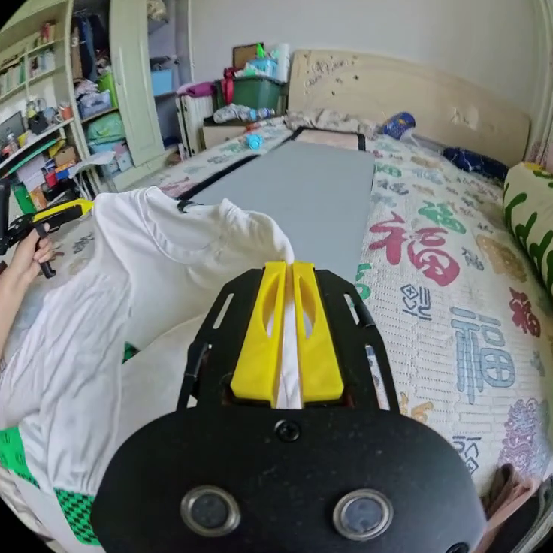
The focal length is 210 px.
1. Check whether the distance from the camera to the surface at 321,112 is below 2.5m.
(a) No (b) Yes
(b)
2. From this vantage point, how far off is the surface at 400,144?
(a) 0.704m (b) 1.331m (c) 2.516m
(b)
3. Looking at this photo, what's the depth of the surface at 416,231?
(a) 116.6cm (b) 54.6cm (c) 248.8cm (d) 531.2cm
(b)
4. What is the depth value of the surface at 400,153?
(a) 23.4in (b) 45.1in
(b)
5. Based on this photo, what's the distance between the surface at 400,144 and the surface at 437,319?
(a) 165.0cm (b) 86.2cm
(a)
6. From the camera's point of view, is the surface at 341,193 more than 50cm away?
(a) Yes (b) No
(a)
